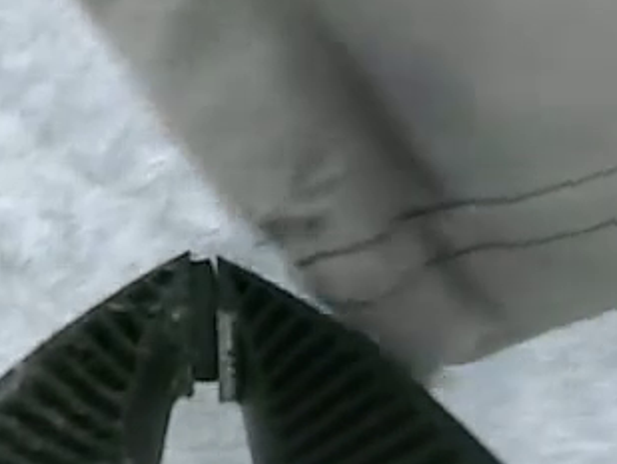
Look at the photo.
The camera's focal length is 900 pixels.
Query: How far away from the viewer does the surface at (268, 263) sit?
Result: 16.2 cm
Query: How far away from the viewer does the surface at (454, 259) sit?
Result: 14.6 cm
Query: How far away from the viewer does the surface at (382, 25) sit?
Result: 12.3 cm
Query: How far away from the viewer does the surface at (504, 255) sit?
Result: 14.3 cm
Query: How far away from the viewer does the surface at (204, 435) sit?
Result: 20.2 cm
